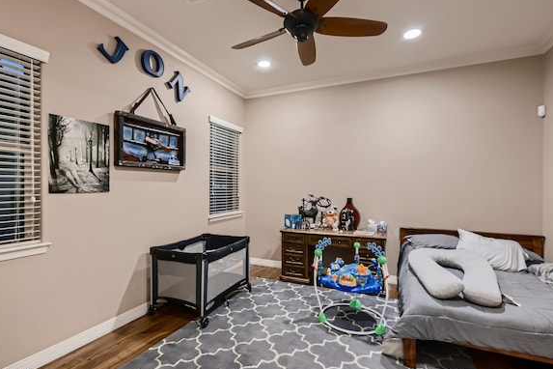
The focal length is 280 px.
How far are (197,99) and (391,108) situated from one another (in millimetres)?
2612

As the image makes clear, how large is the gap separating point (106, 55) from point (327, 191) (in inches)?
124

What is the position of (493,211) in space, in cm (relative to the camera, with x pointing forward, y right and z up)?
(345, 262, -32)

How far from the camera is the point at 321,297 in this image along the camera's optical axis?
3.33 m

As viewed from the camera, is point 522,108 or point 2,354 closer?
point 2,354

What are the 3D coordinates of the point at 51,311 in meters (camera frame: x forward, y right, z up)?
(2.08, -1.69, -0.95)

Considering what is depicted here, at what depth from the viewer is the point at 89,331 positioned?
2.33 meters

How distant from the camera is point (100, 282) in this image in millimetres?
2440

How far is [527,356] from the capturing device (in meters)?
1.83

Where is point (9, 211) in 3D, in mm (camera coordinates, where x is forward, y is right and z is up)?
(1876, -1807, -180)

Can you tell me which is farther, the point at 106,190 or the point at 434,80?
the point at 434,80

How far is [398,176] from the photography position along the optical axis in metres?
3.87

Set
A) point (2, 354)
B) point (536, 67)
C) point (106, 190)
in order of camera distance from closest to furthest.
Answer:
point (2, 354) < point (106, 190) < point (536, 67)

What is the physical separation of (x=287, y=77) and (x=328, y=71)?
593 millimetres

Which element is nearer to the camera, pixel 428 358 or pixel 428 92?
pixel 428 358

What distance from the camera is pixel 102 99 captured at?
247cm

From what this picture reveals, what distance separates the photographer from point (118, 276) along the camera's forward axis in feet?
8.49

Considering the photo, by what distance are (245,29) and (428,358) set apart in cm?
331

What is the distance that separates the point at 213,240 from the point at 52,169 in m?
1.88

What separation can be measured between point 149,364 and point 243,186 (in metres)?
3.06

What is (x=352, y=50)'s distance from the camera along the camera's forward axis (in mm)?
3300

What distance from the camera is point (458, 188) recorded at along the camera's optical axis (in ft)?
11.8

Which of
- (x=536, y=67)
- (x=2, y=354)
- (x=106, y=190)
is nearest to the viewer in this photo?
(x=2, y=354)
